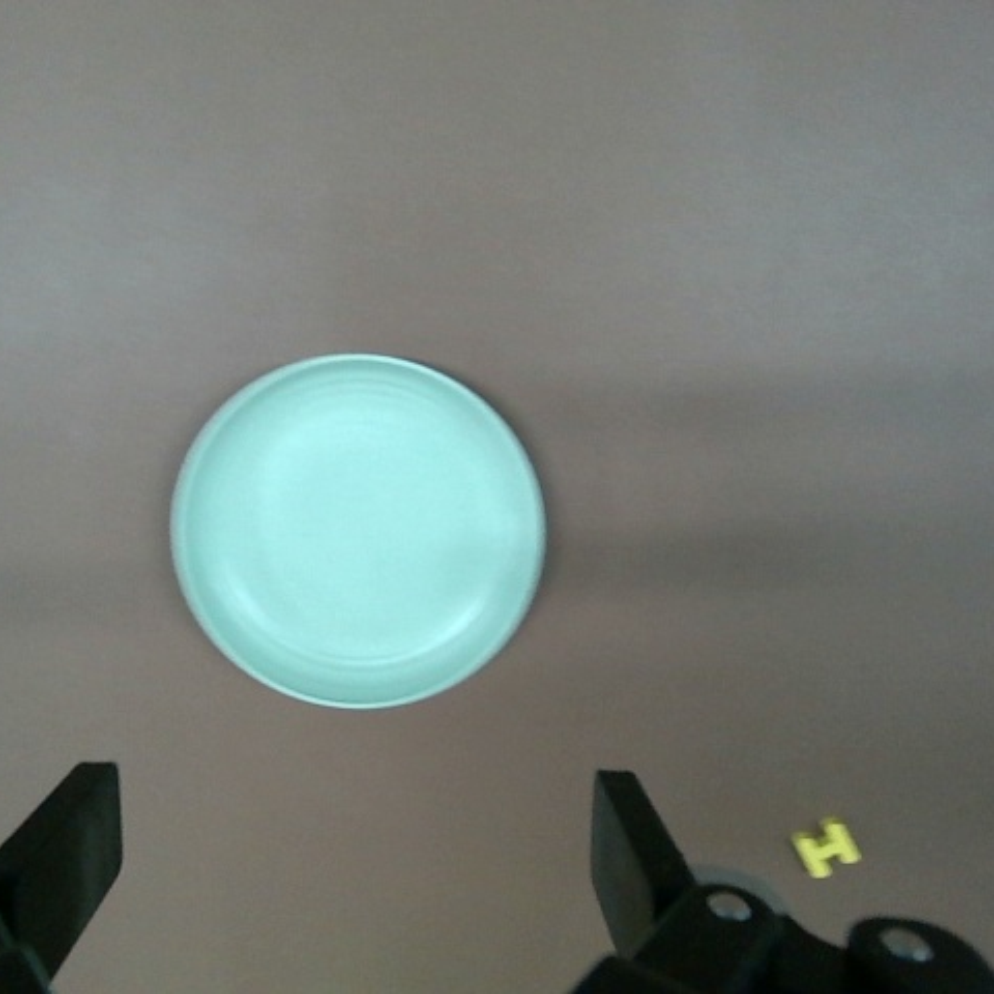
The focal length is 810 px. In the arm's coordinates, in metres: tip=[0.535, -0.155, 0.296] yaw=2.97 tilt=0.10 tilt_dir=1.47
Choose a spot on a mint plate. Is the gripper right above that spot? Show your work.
Mint plate: pixel (359, 531)
Spot straight below the gripper: (386, 517)
Offset right in the picture ≈ -0.016 m
Offset up in the picture ≈ -0.008 m
Picture right, in the arm's axes = (cos(yaw), sin(yaw)) = (cos(2.97), sin(2.97)) = (-0.985, 0.171)
Picture up, in the arm's axes = (-sin(yaw), cos(yaw)) = (-0.171, -0.985)
Move = offset right × picture right + offset up × picture up = -0.016 × (-0.985, 0.171) + (-0.008) × (-0.171, -0.985) = (0.017, 0.005) m
Goal = tip + move = (0.535, -0.155) + (0.017, 0.005) = (0.552, -0.150) m
Distance to move = √(0.017² + 0.005²) = 0.018 m
Lined up (within 0.02 m)? 0.018 < 0.02, so yes
